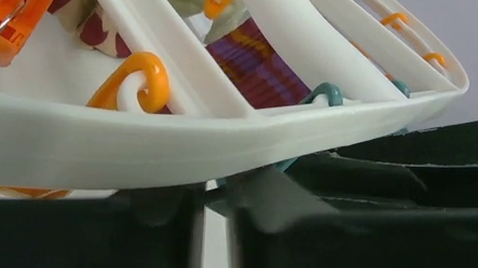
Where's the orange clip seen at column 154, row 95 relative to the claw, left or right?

Left

